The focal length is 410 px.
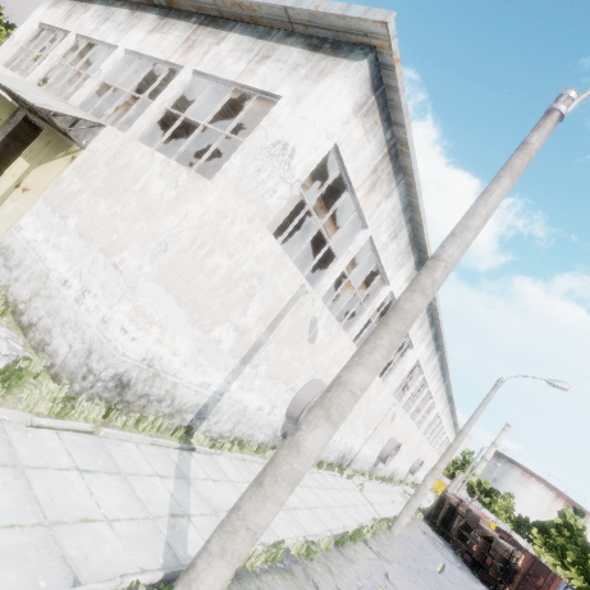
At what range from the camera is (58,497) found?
553 cm

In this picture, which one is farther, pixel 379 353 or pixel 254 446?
pixel 254 446

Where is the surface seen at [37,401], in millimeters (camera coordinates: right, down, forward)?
(-4360, 1793, 6819)

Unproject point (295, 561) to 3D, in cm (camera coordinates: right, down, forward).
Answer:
(-1, 588, 912)

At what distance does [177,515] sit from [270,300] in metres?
5.41

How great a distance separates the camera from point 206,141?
2175cm

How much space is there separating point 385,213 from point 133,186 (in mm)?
7514

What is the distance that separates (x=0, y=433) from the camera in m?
5.81

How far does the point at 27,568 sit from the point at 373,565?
37.7 ft

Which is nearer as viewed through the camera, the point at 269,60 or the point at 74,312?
the point at 74,312

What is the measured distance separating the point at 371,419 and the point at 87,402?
61.7 ft

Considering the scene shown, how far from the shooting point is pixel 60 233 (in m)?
10.4

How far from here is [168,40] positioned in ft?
41.5

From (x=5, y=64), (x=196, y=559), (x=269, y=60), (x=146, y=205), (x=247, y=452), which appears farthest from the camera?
(x=5, y=64)

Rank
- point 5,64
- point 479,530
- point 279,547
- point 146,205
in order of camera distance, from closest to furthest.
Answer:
point 279,547 < point 146,205 < point 5,64 < point 479,530

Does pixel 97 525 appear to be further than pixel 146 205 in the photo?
No

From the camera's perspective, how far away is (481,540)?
26973 mm

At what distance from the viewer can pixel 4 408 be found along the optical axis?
611 centimetres

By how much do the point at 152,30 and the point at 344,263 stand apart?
1000cm

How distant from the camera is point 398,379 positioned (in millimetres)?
23940

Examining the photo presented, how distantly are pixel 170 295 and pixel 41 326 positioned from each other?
347cm

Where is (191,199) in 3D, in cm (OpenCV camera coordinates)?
(-234, -217, 913)

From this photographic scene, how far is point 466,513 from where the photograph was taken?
29.4 metres
